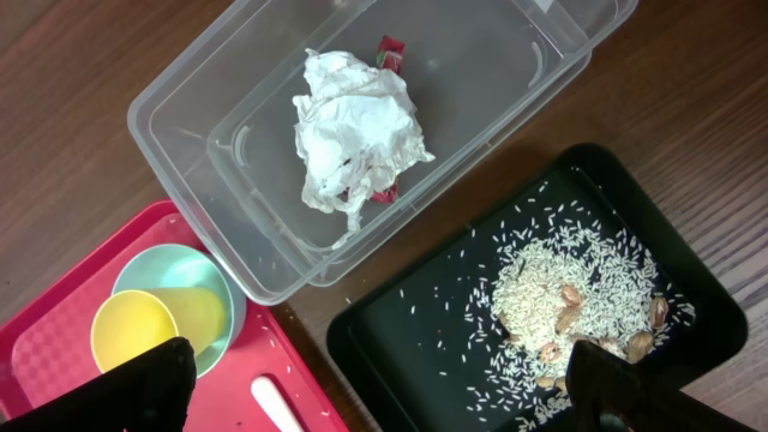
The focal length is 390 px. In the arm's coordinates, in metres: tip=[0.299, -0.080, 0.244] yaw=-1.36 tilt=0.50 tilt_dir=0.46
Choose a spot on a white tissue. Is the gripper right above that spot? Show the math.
White tissue: pixel (358, 130)
Going straight down, the gripper lands at: (420, 269)
Gap right in the image: about -0.047 m
Gap up in the image: about 0.113 m
Image right, in the arm's axes = (cos(yaw), sin(yaw)) = (cos(-1.36), sin(-1.36)) = (0.209, -0.978)
Image up, in the arm's axes = (-sin(yaw), cos(yaw)) = (0.978, 0.209)
Move = gap right * image right + gap up * image up = -0.047 * (0.209, -0.978) + 0.113 * (0.978, 0.209) = (0.101, 0.070) m
Goal = tip + move = (0.299, -0.080) + (0.101, 0.070) = (0.400, -0.010) m
Distance to move = sqrt(0.101^2 + 0.070^2) = 0.123 m
Lined up (within 0.02 m)? 0.123 >= 0.02, so no
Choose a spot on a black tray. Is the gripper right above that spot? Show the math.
Black tray: pixel (390, 360)
Going straight down, the gripper lands at: (420, 269)
Gap right in the image: about -0.026 m
Gap up in the image: about -0.082 m
Image right, in the arm's axes = (cos(yaw), sin(yaw)) = (cos(-1.36), sin(-1.36)) = (0.209, -0.978)
Image up, in the arm's axes = (-sin(yaw), cos(yaw)) = (0.978, 0.209)
Move = gap right * image right + gap up * image up = -0.026 * (0.209, -0.978) + (-0.082) * (0.978, 0.209) = (-0.086, 0.008) m
Goal = tip + move = (0.299, -0.080) + (-0.086, 0.008) = (0.213, -0.072) m
Distance to move = sqrt((-0.086)^2 + 0.008^2) = 0.086 m
Lined up (within 0.02 m)? 0.086 >= 0.02, so no
